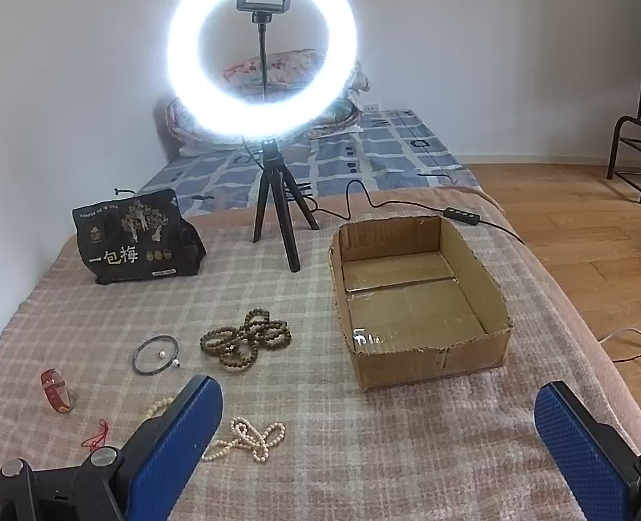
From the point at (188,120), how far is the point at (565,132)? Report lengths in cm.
about 189.5 centimeters

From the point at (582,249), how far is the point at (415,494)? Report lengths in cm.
about 118.6 centimeters

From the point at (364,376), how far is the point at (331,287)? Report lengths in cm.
about 20.4 centimeters

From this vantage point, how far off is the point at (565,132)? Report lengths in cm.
about 169.3 centimeters

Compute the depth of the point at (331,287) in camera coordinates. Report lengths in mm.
about 544 millimeters

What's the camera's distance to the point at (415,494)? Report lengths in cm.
about 27.2 centimeters

